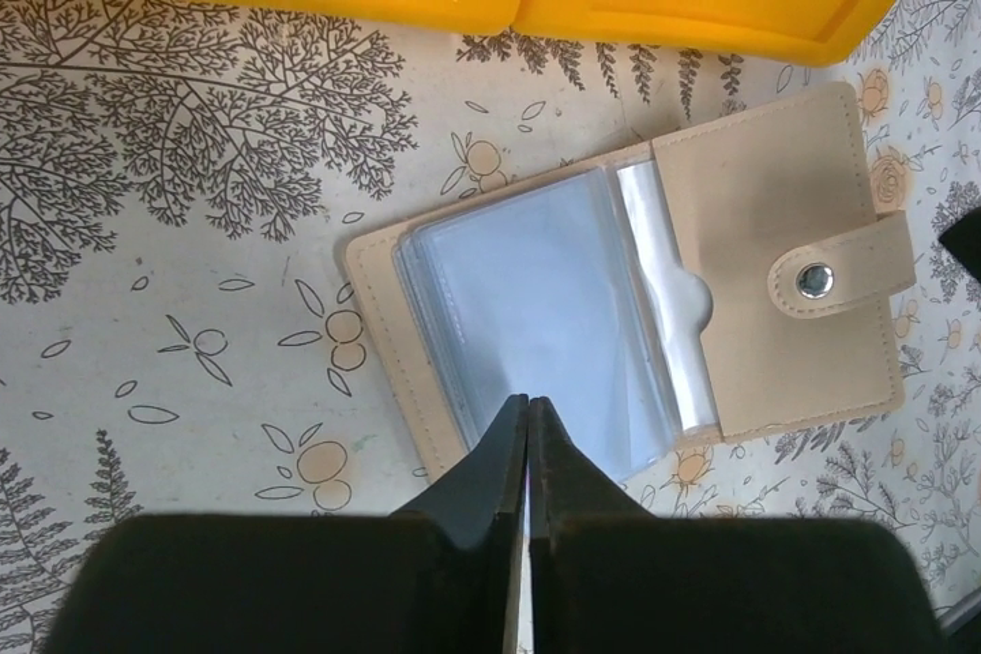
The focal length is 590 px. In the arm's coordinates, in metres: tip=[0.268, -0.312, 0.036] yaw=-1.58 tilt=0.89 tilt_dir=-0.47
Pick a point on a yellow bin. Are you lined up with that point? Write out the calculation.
Yellow bin: at (805, 33)
Spot straight below the gripper: (483, 387)
Error right in the image ≈ 0.089 m
Error up in the image ≈ 0.106 m
Image right, in the arm's axes = (cos(yaw), sin(yaw)) = (cos(-1.58), sin(-1.58)) = (-0.009, -1.000)
Image up, in the arm's axes = (-sin(yaw), cos(yaw)) = (1.000, -0.009)
Move = error right × image right + error up × image up = 0.089 × (-0.009, -1.000) + 0.106 × (1.000, -0.009) = (0.105, -0.090) m
Goal = tip + move = (0.268, -0.312) + (0.105, -0.090) = (0.373, -0.402) m
Length of the move = √(0.105² + (-0.090)²) = 0.138 m
Lined up (within 0.02 m)? 0.138 ≥ 0.02, so no
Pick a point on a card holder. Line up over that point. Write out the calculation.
Card holder: at (737, 198)
Spot straight below the gripper: (483, 387)
Error right in the image ≈ 0.069 m
Error up in the image ≈ 0.057 m
Image right, in the arm's axes = (cos(yaw), sin(yaw)) = (cos(-1.58), sin(-1.58)) = (-0.009, -1.000)
Image up, in the arm's axes = (-sin(yaw), cos(yaw)) = (1.000, -0.009)
Move = error right × image right + error up × image up = 0.069 × (-0.009, -1.000) + 0.057 × (1.000, -0.009) = (0.056, -0.070) m
Goal = tip + move = (0.268, -0.312) + (0.056, -0.070) = (0.324, -0.382) m
Length of the move = √(0.056² + (-0.070)²) = 0.090 m
Lined up before moving (within 0.02 m)? 0.090 ≥ 0.02, so no
